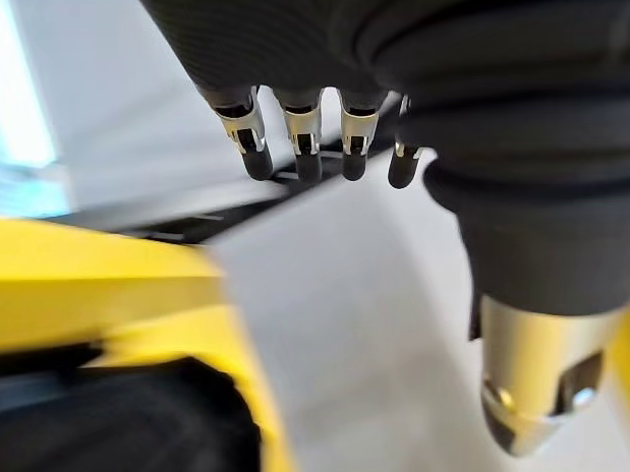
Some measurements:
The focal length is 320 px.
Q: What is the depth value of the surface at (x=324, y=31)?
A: 6.8 cm
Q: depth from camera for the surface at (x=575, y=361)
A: 8.7 cm
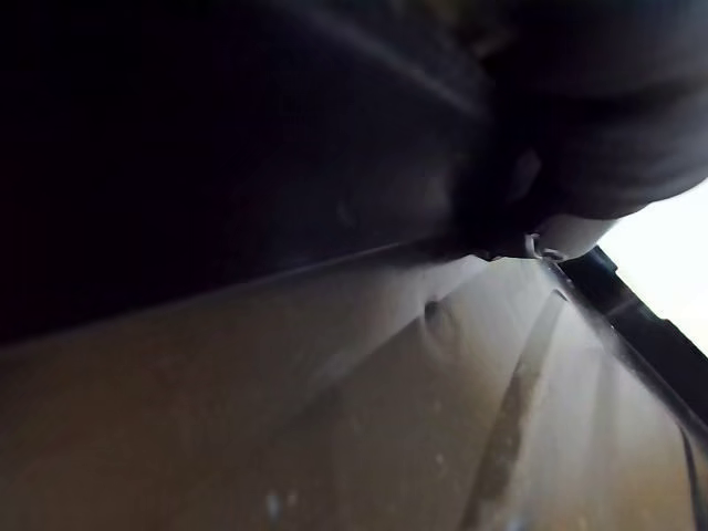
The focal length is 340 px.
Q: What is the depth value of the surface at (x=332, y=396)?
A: 6.8 cm
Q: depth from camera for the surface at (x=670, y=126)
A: 6.8 cm
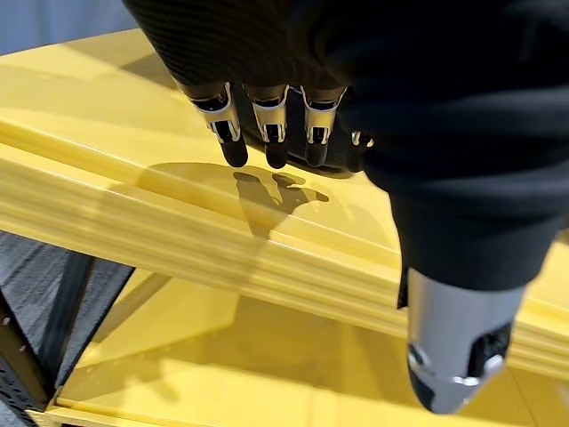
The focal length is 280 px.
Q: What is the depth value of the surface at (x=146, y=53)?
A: 22.9 cm
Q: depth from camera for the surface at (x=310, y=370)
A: 41.9 cm
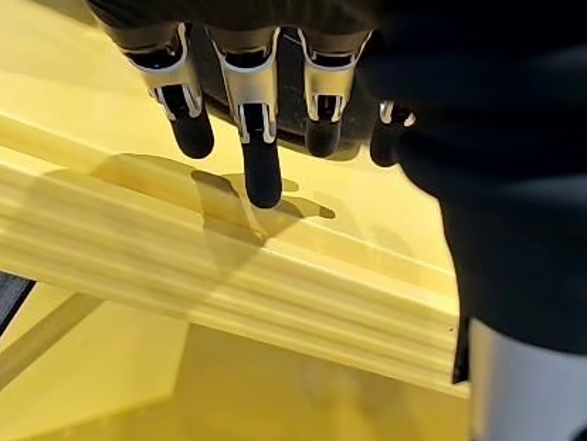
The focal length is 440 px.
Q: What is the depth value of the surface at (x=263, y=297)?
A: 17.3 cm
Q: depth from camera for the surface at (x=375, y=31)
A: 7.2 cm
